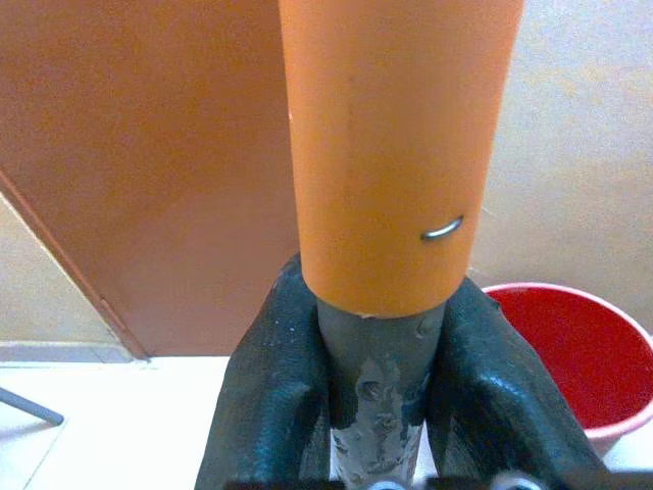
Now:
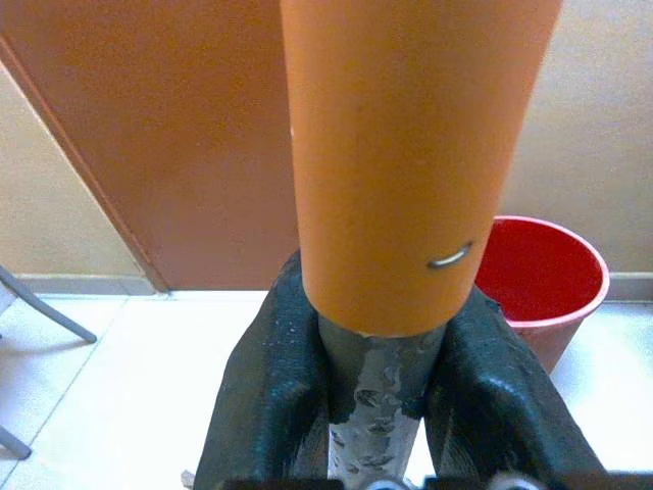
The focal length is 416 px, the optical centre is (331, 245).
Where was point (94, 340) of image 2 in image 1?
[60, 421]
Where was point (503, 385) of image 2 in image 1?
on the gripper
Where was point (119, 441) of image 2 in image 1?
out of view
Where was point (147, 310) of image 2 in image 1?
[123, 380]
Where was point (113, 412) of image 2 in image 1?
out of view
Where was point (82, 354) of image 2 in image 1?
[47, 437]
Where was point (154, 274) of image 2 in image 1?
[130, 340]
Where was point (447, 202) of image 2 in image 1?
moved
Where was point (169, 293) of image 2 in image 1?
[148, 360]
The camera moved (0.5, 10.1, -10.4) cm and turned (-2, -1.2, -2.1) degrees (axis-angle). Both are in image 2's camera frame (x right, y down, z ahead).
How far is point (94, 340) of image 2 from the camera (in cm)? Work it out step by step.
Match in image 1: (60, 421)
Lens distortion: small
Without the rotation = (60, 421) rotated by (2, 1.2, 2.1) degrees = (70, 392)
Parallax in y = 392 − 340 = 52 px
Pixels from centre = 392 − 245 = 147 px
Depth = (focal length × move down − pixels from centre × move ahead) ÷ parallax = (416 × 10.1 − 147 × (-10.4)) ÷ 52 = (4201.6 − (-1528.8)) ÷ 52 = 5730.4 ÷ 52 = 110.2 cm
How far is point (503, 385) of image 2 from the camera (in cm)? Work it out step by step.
Match in image 1: it moves with the camera, so can't triangulate
Depth by eye ≈ 5.7 cm
